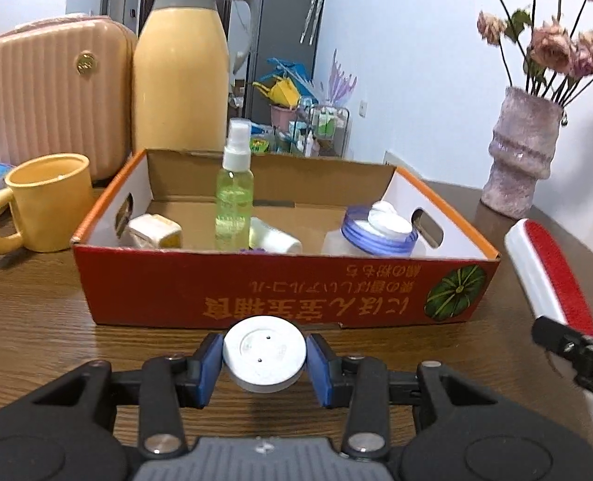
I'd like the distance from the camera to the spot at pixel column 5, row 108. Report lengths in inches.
12.9
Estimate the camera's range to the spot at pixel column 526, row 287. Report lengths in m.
0.208
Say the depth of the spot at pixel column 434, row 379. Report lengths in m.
0.089
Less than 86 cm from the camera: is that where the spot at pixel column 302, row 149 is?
No
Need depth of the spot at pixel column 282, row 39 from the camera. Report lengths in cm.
260.3
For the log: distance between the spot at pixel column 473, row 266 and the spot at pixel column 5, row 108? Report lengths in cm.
57.9
